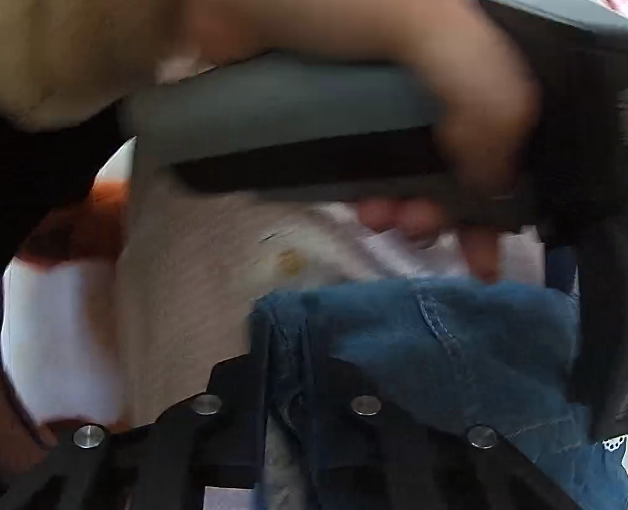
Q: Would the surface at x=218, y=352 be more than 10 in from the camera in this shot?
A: no
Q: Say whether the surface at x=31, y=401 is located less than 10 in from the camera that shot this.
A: no
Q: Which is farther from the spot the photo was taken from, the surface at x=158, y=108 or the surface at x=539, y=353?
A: the surface at x=539, y=353
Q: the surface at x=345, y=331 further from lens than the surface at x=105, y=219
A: no
